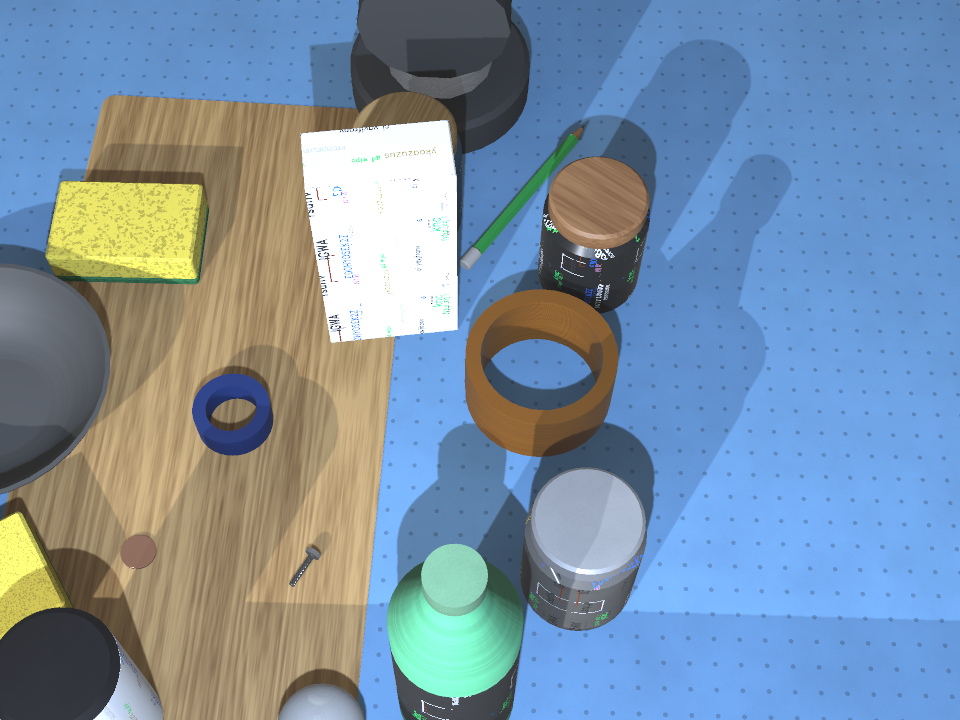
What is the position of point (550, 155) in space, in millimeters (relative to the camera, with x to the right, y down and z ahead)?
(50, -146, 991)

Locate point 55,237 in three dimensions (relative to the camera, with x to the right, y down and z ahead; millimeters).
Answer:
(-280, -81, 916)

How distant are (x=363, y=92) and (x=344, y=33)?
3.63 inches

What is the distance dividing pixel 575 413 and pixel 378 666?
0.190 meters

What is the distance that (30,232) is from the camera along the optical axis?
3.134 feet

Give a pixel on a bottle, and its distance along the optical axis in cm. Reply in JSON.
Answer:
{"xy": [455, 638], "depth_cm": 64.5}

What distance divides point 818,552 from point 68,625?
44.2cm

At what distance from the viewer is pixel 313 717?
0.751 m

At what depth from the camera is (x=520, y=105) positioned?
990mm

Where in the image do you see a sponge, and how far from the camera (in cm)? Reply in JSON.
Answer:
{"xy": [128, 232], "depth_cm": 91.9}

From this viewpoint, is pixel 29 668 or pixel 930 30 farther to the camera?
pixel 930 30

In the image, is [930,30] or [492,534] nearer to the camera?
[492,534]

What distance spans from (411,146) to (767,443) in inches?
11.86

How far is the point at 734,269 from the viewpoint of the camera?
947 mm

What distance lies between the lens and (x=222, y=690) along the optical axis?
807 millimetres

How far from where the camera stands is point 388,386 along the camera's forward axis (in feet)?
2.957

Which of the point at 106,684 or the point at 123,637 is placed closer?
the point at 106,684

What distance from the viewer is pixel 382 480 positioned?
0.871 meters

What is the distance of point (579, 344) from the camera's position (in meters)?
0.903
